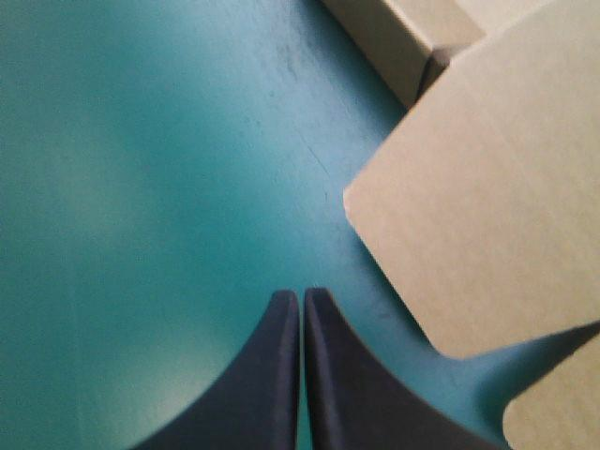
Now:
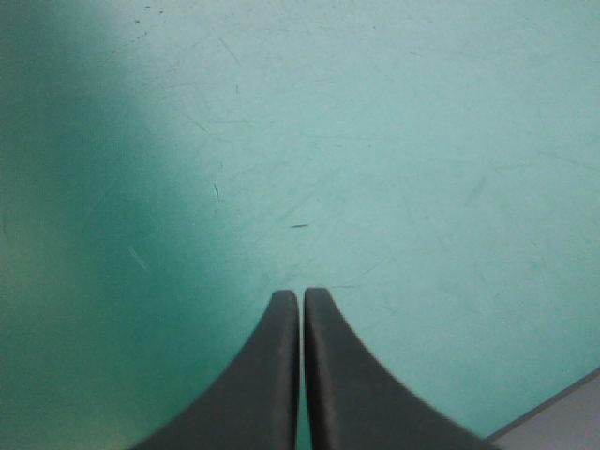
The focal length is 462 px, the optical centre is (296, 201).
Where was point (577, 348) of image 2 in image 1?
out of view
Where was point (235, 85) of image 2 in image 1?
[319, 198]
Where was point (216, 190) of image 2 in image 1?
hidden
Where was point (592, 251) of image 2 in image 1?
out of view
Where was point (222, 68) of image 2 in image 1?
[307, 183]
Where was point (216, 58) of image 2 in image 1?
[301, 173]
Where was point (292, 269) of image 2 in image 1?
hidden
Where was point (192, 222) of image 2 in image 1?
hidden
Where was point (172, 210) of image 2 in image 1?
hidden
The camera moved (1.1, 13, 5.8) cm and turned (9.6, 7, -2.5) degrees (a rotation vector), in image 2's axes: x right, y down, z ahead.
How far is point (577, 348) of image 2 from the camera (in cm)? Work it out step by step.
Same point in image 1: out of view, so can't triangulate
Depth ≈ 22.9 cm
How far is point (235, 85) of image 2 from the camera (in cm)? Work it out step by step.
Same point in image 1: (319, 198)
Lens distortion: small
With the camera's turn undone = (319, 198) rotated by (-9.6, -7, 2.5) degrees = (261, 276)
Parallax in y = 276 - 85 = 191 px
Pixels from centre = 276 - 201 = 75 px
Depth = (focal length * move down - pixels from centre * move ahead) / parallax = (462 * 13 - 75 * 5.8) / 191 = (6006 - 435) / 191 = 5571 / 191 = 29.2 cm
